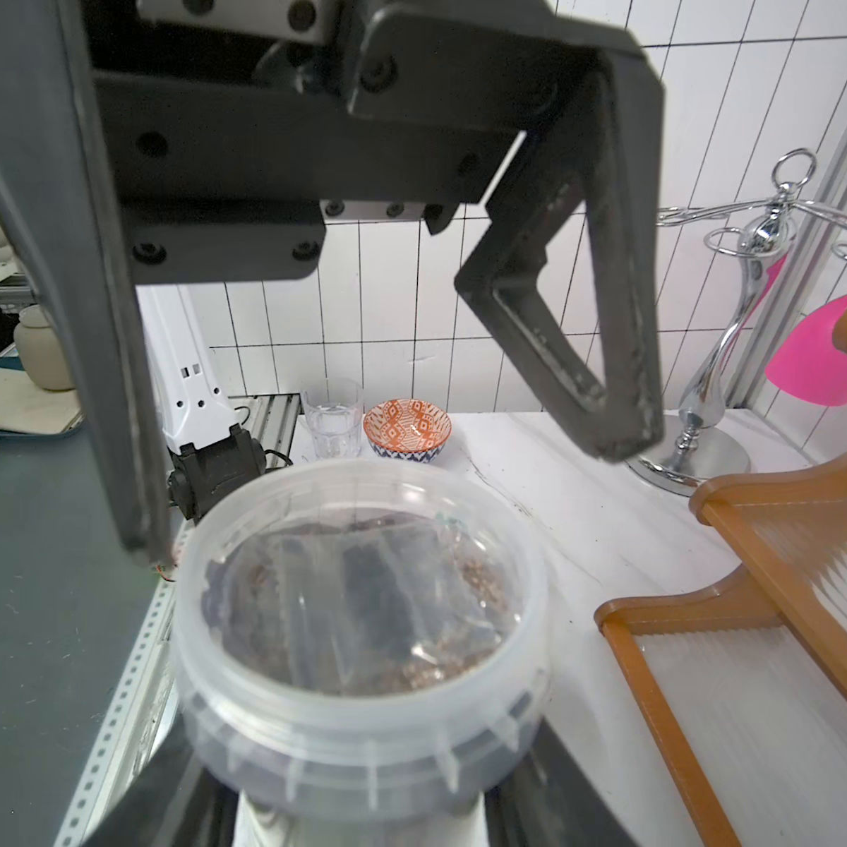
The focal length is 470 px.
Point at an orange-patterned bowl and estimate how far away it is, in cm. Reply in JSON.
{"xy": [406, 428], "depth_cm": 67.1}
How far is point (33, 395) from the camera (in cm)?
80.0
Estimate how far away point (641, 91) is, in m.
0.091
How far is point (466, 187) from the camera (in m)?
0.118
